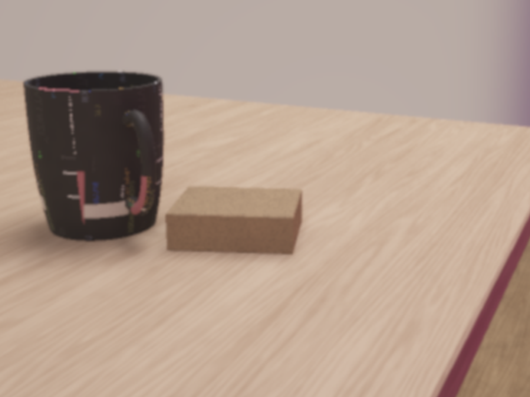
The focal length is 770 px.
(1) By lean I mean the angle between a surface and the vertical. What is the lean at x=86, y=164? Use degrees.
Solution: 3 degrees
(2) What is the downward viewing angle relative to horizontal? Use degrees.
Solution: 17 degrees
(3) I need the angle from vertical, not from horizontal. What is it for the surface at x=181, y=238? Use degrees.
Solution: 0 degrees
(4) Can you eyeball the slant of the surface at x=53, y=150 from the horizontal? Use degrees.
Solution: 88 degrees
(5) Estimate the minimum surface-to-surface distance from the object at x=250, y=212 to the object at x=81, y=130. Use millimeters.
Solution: 11 millimetres
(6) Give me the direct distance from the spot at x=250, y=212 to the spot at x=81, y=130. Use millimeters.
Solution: 124 millimetres
